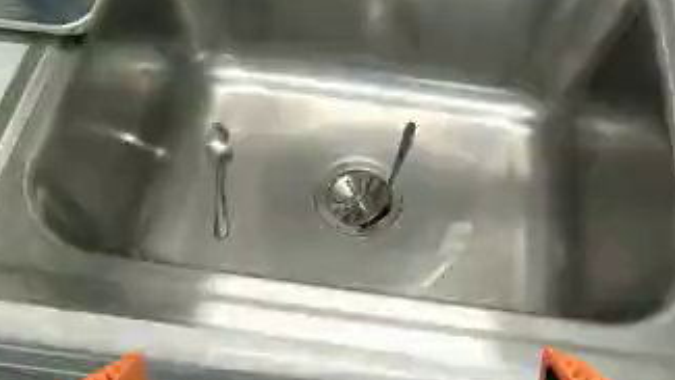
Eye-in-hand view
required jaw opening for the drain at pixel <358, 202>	92 mm
